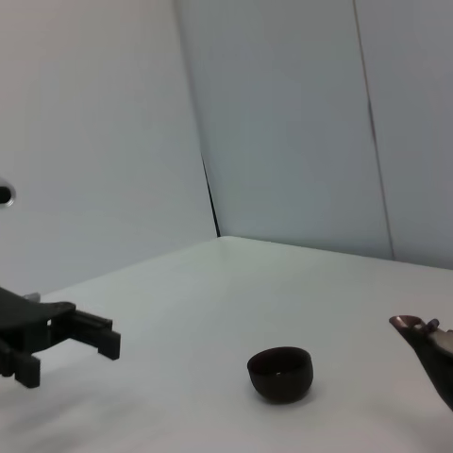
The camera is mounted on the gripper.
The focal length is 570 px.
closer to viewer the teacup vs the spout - The spout.
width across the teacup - 4.9cm.
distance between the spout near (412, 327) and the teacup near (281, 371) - 19.0cm.
